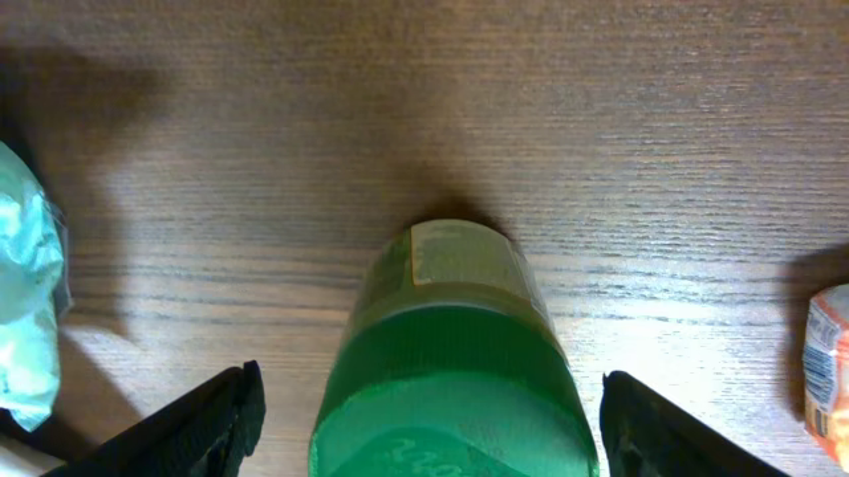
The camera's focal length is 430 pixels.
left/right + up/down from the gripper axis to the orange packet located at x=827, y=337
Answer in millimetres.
151 millimetres right / 29 millimetres down
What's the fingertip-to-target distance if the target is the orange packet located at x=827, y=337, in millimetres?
about 165 millimetres
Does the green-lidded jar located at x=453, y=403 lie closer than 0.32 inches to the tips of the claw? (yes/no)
no
